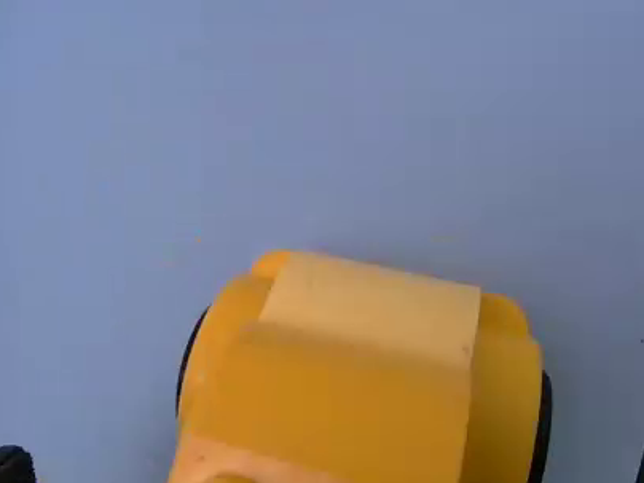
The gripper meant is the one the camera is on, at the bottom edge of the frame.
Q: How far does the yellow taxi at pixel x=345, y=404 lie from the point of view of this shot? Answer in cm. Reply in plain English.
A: 8.1 cm or so.
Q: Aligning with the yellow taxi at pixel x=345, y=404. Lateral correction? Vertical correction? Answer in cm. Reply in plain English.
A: 0.1 cm to the right and 1.9 cm up, then it's aligned.
